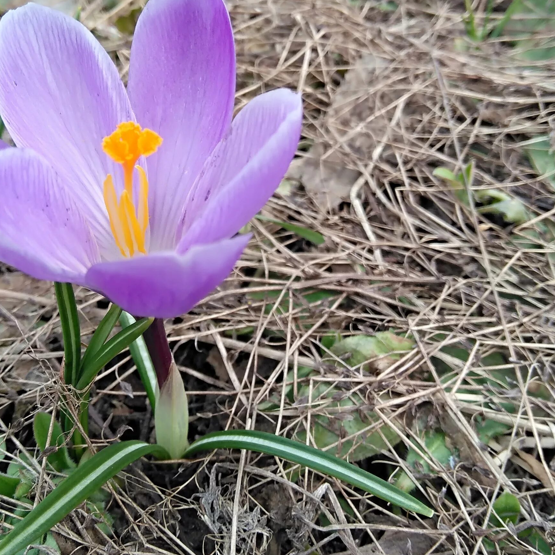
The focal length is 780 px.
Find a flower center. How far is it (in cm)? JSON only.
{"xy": [130, 198], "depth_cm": 12.2}
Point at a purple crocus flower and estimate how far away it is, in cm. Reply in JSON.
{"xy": [101, 153], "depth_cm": 13.3}
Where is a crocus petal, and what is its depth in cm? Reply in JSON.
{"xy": [181, 89], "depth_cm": 12.9}
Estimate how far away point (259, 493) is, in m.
0.14
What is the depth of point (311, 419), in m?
0.15
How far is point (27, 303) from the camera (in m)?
0.17
